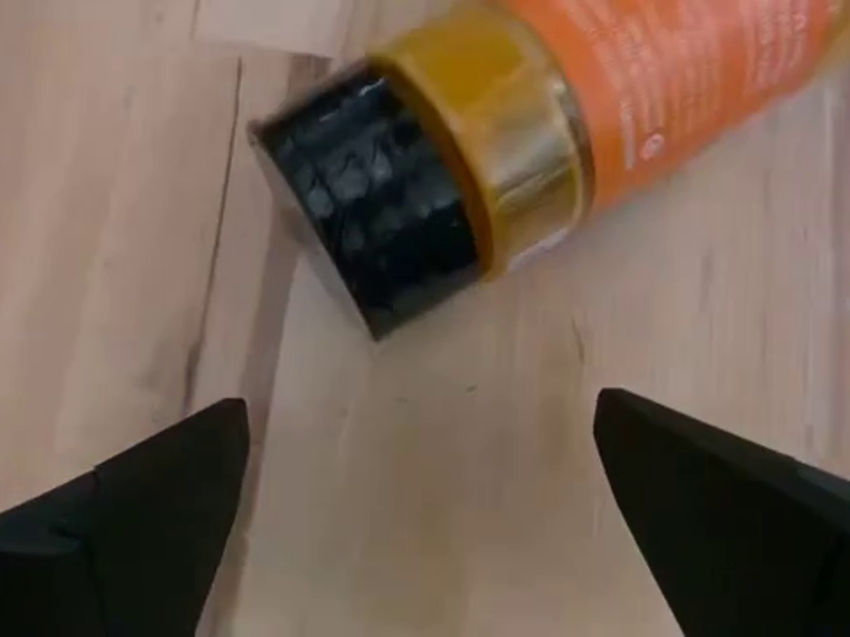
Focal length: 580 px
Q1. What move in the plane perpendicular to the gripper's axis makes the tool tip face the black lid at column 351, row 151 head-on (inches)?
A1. left 0.5 and up 2.0

